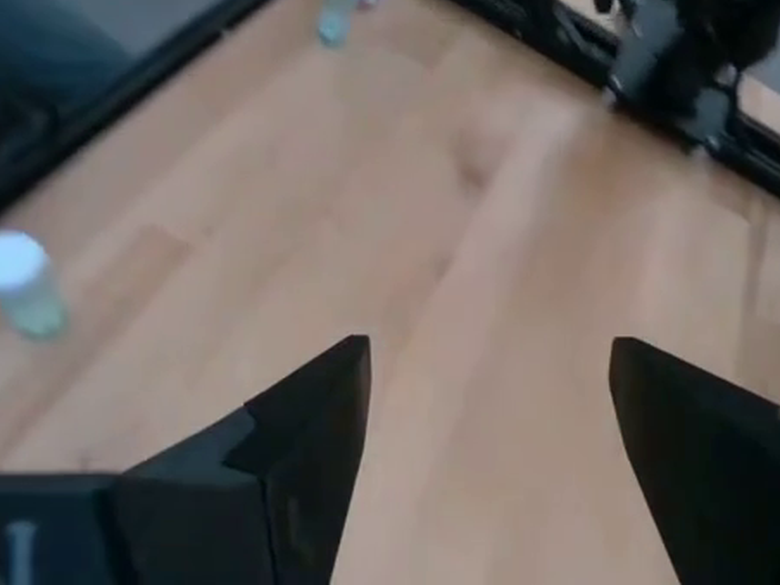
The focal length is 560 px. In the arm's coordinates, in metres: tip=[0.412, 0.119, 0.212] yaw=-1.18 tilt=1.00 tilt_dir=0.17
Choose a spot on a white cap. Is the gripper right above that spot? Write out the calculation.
White cap: pixel (6, 257)
Where the gripper would land: (318, 543)
Gap right in the image ≈ -0.159 m
Gap up in the image ≈ 0.095 m
Image right, in the arm's axes = (cos(yaw), sin(yaw)) = (cos(-1.18), sin(-1.18)) = (0.381, -0.925)
Image up, in the arm's axes = (-sin(yaw), cos(yaw)) = (0.925, 0.381)
Move = gap right × image right + gap up × image up = -0.159 × (0.381, -0.925) + 0.095 × (0.925, 0.381) = (0.027, 0.183) m
New position = tip + move = (0.412, 0.119) + (0.027, 0.183) = (0.439, 0.302) m
Length of the move = √(0.027² + 0.183²) = 0.185 m
Lined up (within 0.02 m)? 0.185 ≥ 0.02, so no
